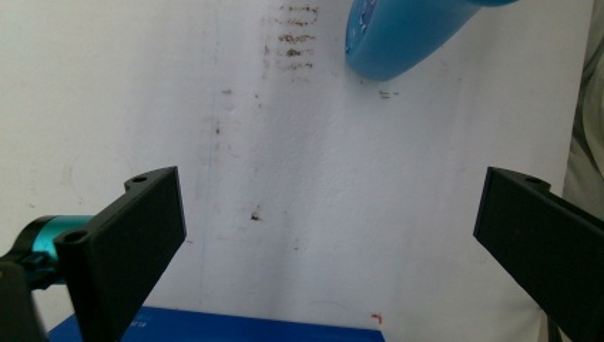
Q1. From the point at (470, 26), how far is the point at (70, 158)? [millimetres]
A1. Around 340 mm

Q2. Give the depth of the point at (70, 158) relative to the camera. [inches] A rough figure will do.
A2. Around 10 in

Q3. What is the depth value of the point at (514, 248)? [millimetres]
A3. Around 84 mm

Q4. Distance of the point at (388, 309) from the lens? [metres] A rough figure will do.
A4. Around 0.26 m

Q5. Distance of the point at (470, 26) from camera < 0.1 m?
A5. Nope

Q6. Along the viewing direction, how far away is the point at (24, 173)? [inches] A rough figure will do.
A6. Around 10 in

